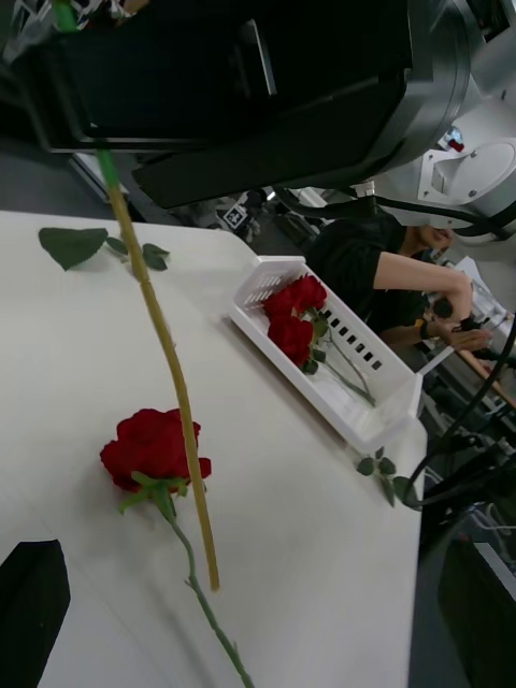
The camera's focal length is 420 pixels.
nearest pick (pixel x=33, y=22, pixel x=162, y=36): pixel x=162, y=36
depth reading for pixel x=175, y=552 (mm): 363
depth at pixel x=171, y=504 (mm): 376
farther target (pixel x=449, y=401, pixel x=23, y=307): pixel x=449, y=401
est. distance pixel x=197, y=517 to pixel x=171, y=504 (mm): 41
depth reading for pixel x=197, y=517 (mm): 404
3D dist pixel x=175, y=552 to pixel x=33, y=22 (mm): 2872
